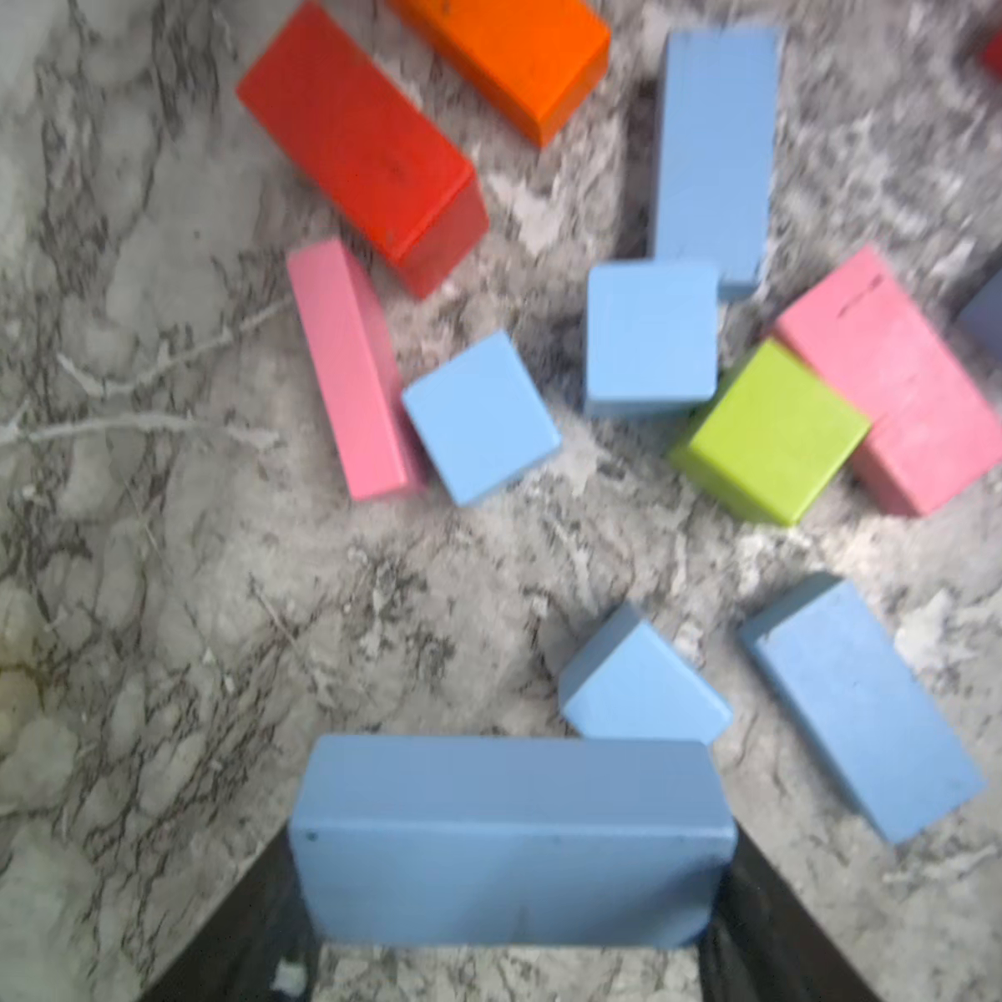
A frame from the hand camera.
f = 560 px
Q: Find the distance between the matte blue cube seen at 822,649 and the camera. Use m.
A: 0.139 meters
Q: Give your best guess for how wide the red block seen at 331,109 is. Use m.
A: 0.028 meters
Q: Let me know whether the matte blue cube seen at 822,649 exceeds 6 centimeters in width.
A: No
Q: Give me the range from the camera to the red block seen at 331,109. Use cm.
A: 13.3 centimeters
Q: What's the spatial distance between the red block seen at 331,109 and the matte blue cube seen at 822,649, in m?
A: 0.171 meters
